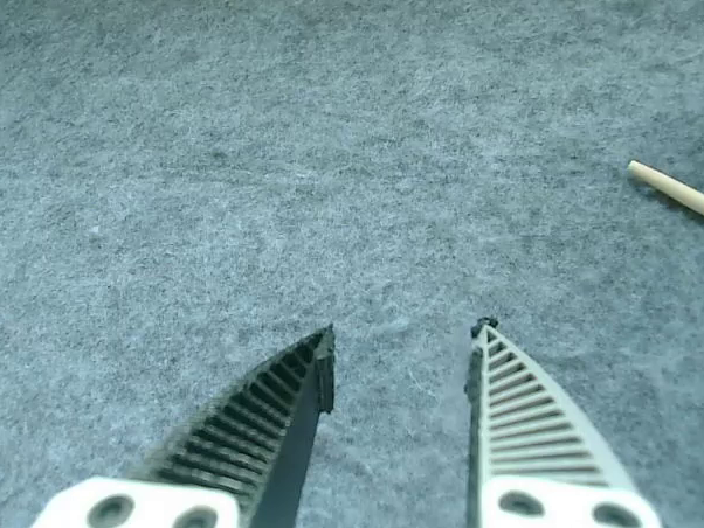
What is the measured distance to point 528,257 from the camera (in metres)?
0.17

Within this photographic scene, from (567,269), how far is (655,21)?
0.11 metres

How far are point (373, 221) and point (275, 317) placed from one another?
0.05 metres

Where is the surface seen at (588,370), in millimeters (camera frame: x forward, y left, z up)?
(155, -69, -31)

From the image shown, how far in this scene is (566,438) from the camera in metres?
0.08

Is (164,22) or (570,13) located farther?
(164,22)

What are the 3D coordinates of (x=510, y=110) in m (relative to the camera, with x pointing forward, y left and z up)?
(0.198, -0.059, 0.058)

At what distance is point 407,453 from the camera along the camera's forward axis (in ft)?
0.51

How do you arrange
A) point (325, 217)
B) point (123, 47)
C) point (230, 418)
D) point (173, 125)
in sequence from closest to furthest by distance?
point (230, 418) → point (325, 217) → point (173, 125) → point (123, 47)

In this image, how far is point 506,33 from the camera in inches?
8.41

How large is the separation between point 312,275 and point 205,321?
0.138 feet

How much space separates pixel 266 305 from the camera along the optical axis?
18.7cm

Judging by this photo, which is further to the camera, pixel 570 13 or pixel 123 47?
pixel 123 47

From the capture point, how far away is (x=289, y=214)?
0.657 ft

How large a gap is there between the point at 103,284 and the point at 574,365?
0.17 metres

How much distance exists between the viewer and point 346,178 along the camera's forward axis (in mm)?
201

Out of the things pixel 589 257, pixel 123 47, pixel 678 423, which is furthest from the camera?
pixel 123 47

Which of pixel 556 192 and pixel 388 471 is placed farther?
pixel 556 192

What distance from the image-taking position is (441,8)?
0.23 meters

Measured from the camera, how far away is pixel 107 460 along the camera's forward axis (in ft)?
0.58

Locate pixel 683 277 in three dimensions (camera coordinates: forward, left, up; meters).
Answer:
(0.160, -0.100, -0.004)

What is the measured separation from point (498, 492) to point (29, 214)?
230mm

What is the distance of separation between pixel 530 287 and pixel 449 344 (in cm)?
3.1
